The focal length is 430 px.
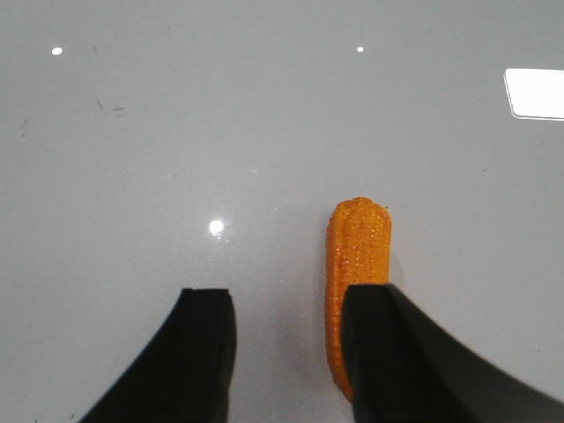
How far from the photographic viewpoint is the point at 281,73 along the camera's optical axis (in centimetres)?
45.5

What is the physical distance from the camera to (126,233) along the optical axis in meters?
0.35

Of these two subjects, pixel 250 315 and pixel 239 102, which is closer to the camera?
pixel 250 315

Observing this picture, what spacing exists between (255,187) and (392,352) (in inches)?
11.44

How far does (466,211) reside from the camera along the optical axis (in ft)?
1.16

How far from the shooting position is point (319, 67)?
1.502ft

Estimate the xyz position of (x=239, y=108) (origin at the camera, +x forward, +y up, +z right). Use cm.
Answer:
(42.8, 9.1, -3.9)

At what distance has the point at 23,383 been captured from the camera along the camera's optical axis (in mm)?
291

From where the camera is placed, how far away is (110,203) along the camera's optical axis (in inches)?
14.58

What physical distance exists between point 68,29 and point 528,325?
1.794 feet

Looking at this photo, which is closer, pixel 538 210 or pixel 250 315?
pixel 250 315

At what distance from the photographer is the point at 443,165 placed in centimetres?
38.0

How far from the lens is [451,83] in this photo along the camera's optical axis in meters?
0.44

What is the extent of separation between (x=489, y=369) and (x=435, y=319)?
0.801 feet

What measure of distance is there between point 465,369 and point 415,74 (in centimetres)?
41.4

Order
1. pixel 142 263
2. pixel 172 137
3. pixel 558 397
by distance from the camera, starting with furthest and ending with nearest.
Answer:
pixel 172 137 → pixel 142 263 → pixel 558 397

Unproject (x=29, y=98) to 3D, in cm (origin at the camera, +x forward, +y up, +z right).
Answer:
(44.6, 10.5, -25.4)

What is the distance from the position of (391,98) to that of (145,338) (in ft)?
1.01

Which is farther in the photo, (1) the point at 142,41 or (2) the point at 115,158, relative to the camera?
(1) the point at 142,41

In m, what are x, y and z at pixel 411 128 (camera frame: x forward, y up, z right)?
(0.406, 0.068, 0.123)

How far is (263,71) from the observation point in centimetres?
45.7

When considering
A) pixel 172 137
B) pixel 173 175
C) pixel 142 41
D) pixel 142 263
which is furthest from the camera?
pixel 142 41

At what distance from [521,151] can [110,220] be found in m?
0.36
